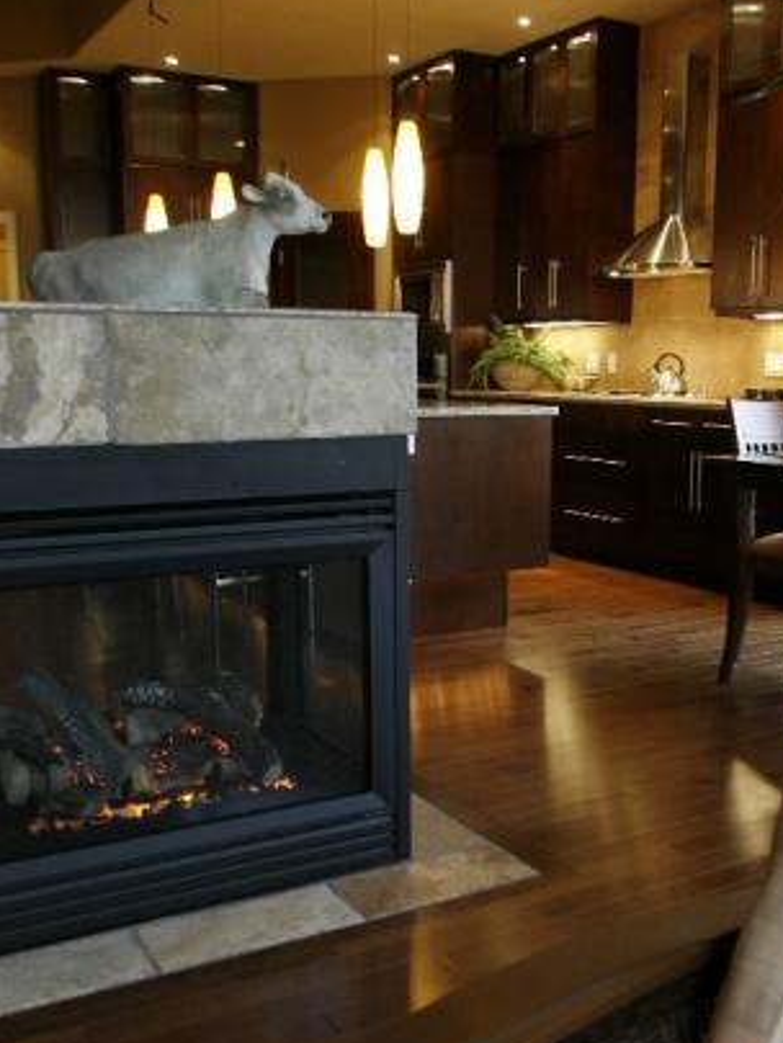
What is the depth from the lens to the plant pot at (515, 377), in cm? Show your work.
Opposite edges: (491, 375), (546, 381)
Actual span across the line of sight ~ 36.2 cm
Apparent span = sqrt((546 - 491)**2 + (381 - 375)**2) = 55 px
Focal length ~ 1260 px
Depth = focal length * actual span / apparent span = 1260 * 36.2 / 55 = 829.3 cm
